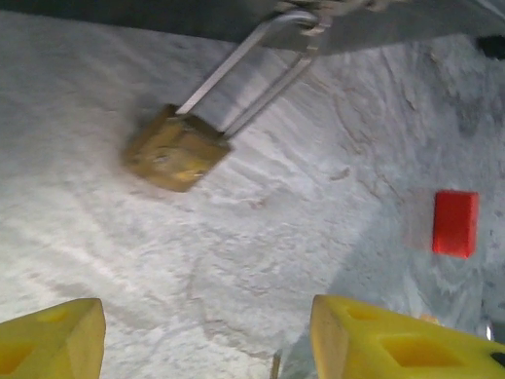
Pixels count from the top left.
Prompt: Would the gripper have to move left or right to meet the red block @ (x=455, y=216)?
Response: right

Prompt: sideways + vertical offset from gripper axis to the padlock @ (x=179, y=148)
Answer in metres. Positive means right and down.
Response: [-0.008, -0.026]

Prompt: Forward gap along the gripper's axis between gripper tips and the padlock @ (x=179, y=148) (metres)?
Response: 0.044

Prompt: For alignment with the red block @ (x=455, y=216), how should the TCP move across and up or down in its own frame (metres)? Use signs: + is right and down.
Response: [0.239, 0.120]

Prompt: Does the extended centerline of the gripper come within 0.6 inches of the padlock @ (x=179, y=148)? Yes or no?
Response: No

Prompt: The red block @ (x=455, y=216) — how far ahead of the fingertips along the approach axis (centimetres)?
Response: 24.2

